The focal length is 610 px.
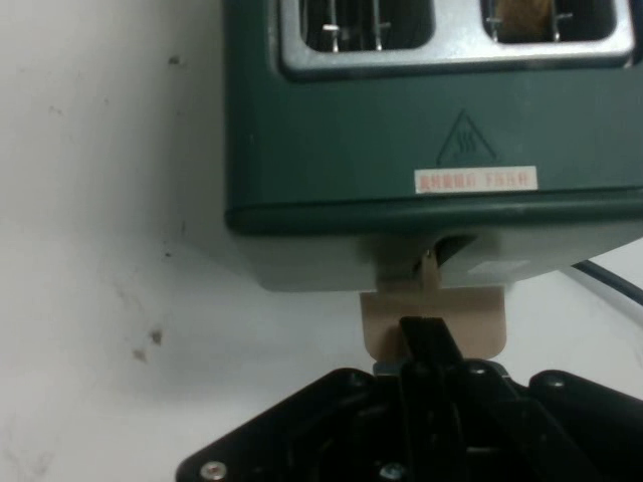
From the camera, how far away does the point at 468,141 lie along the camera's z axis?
0.158m

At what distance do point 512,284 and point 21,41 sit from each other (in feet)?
0.965

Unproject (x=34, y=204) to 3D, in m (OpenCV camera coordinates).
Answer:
(-0.149, -0.019, 0.318)

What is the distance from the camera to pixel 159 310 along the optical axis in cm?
30.9

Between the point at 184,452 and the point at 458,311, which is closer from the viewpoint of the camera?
the point at 458,311

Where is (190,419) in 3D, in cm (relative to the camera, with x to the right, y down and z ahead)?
(-6.5, 8.8, 30.0)

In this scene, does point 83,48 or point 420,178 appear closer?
point 420,178

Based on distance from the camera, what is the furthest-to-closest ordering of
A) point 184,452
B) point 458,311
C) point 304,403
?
1. point 184,452
2. point 458,311
3. point 304,403

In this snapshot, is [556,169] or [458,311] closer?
[556,169]

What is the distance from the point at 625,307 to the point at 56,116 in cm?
31.3

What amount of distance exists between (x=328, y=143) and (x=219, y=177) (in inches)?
6.84

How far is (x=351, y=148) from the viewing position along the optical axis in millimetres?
158

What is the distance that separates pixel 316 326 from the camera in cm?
30.9

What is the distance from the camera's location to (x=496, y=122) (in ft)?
0.522

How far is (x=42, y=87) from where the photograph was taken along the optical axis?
1.082ft

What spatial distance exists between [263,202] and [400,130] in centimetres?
4.0

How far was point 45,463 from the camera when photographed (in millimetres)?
296

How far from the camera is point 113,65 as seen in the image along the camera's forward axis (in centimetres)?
33.3

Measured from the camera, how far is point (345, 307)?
31.1 cm

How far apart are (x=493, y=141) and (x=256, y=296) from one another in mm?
181

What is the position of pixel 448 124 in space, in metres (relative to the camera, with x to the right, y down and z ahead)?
(0.033, -0.030, 0.159)

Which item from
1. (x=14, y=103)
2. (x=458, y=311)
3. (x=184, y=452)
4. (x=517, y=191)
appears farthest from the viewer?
(x=14, y=103)

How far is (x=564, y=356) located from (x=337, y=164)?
8.15 inches
